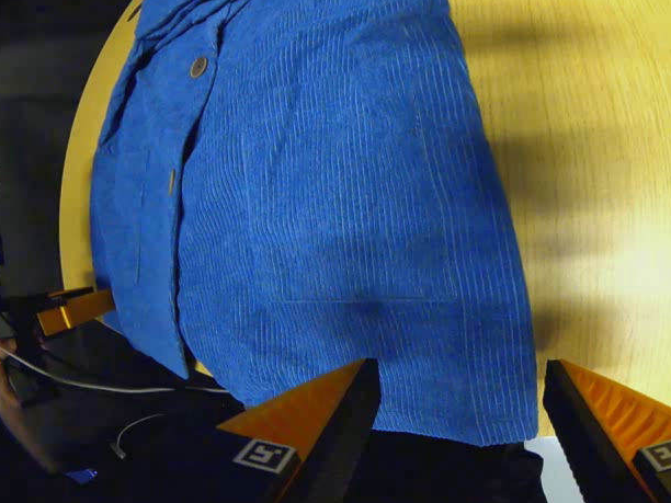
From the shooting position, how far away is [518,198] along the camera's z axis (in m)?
0.141

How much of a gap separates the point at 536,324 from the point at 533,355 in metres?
0.017

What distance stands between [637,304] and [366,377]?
130mm

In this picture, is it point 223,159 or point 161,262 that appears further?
point 161,262

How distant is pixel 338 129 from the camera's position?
177mm

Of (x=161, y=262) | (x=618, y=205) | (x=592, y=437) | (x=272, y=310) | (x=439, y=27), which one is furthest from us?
(x=161, y=262)

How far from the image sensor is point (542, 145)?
0.133 m

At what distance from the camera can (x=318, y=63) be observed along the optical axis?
0.184 m

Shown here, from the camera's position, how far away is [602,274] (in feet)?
0.404

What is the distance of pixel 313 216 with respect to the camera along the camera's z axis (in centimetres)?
18.8

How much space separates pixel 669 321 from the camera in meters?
0.105

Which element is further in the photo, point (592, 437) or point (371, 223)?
point (371, 223)

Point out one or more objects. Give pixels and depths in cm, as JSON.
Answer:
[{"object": "blue corduroy shirt", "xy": [328, 192], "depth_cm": 18.1}]

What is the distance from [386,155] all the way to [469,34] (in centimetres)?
9.2

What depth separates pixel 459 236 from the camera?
14.7 centimetres

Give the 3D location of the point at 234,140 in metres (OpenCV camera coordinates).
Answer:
(-0.073, -0.080, 0.220)

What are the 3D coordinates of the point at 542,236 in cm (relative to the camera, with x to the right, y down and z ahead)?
(9.2, -0.7, 13.7)

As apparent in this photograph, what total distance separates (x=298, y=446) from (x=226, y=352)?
159mm
